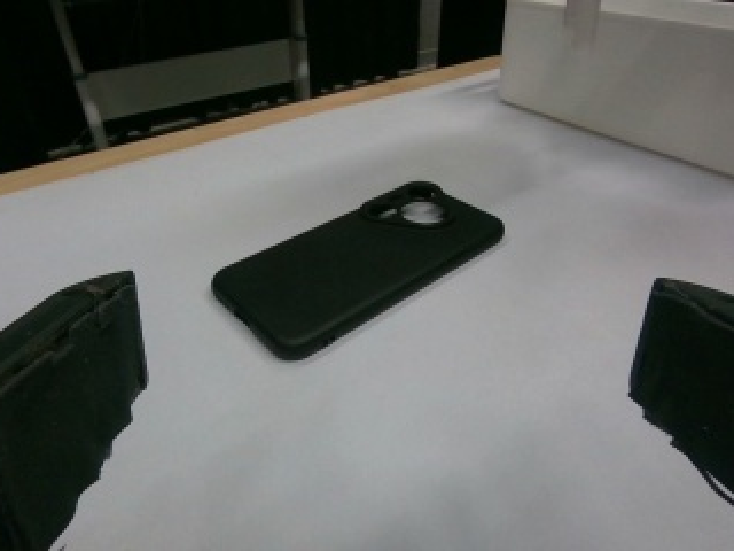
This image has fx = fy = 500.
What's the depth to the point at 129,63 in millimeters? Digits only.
1555
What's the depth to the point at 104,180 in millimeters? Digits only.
366
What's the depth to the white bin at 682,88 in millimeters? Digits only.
366
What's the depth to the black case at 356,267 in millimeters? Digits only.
262
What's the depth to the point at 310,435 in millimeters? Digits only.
190
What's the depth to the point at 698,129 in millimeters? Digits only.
370
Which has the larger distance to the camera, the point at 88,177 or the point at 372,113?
point at 372,113
